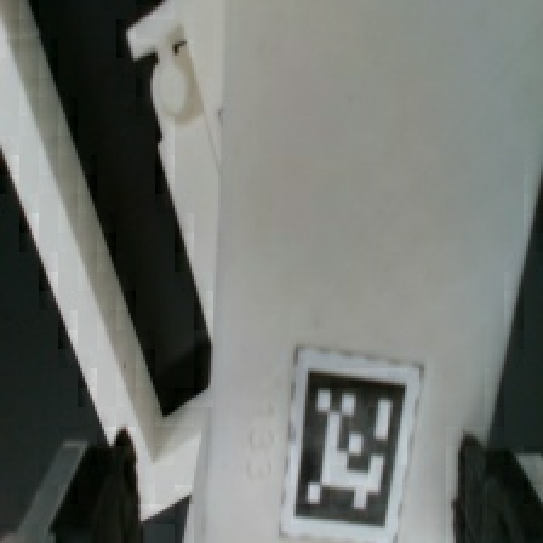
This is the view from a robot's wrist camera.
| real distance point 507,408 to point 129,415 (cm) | 25.9 |
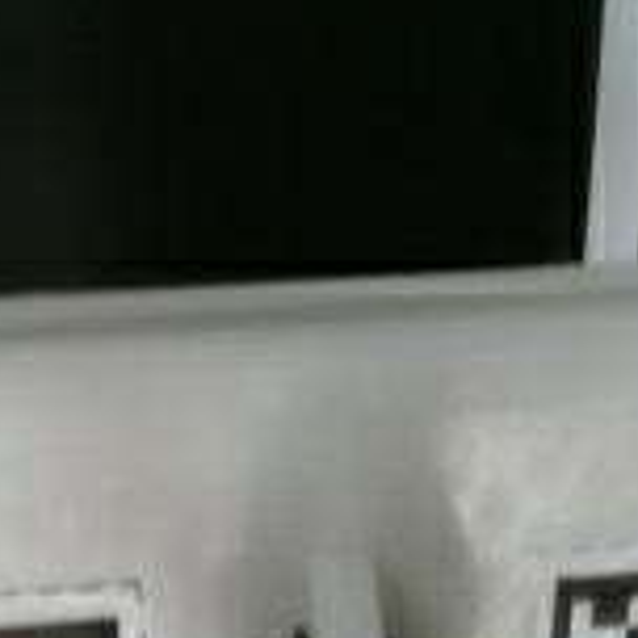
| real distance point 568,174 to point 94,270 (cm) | 8.9 |
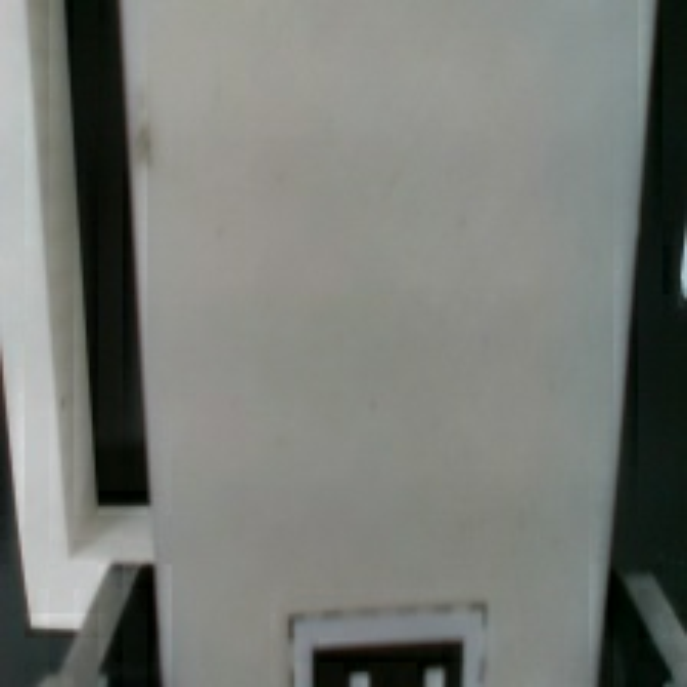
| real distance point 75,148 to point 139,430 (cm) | 7.7 |
